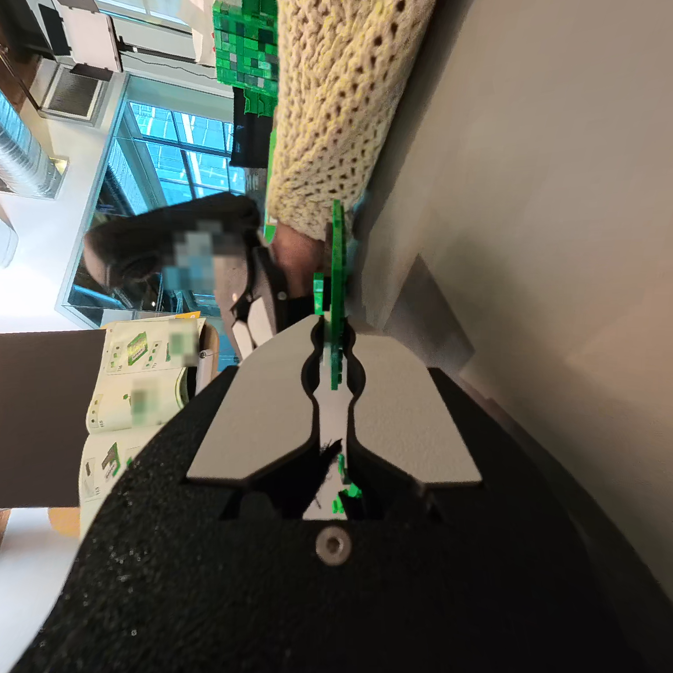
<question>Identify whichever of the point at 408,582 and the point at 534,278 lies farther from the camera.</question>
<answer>the point at 534,278</answer>
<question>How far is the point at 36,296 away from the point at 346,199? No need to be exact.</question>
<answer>331 cm</answer>
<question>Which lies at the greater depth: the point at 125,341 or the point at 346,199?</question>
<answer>the point at 125,341</answer>
